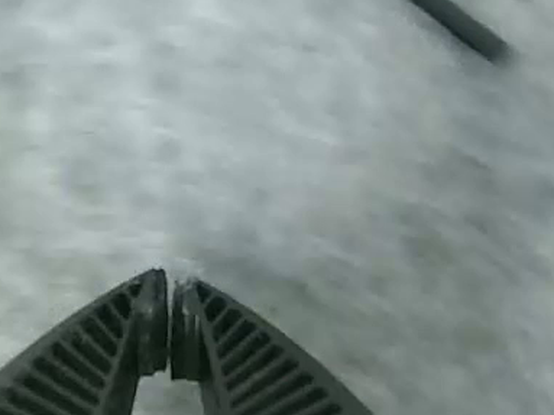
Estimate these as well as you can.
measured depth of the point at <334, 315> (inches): 5.6
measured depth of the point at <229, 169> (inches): 5.5
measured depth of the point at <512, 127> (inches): 6.0
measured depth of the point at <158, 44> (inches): 5.4
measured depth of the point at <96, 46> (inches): 5.3
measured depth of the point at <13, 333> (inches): 5.0
